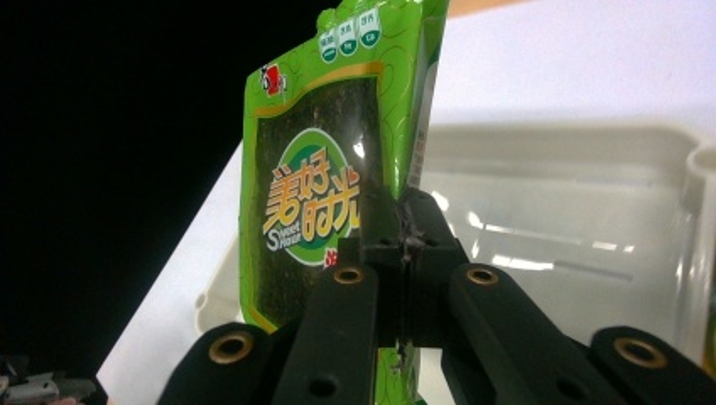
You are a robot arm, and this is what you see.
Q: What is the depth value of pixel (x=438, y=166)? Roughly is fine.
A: Approximately 28cm.
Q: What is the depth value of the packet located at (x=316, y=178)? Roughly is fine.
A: Approximately 15cm.
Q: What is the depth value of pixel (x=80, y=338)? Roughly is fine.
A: Approximately 47cm.
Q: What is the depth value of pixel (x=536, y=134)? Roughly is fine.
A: Approximately 22cm.
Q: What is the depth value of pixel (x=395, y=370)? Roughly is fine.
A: Approximately 8cm.
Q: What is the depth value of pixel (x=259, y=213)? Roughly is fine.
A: Approximately 18cm.
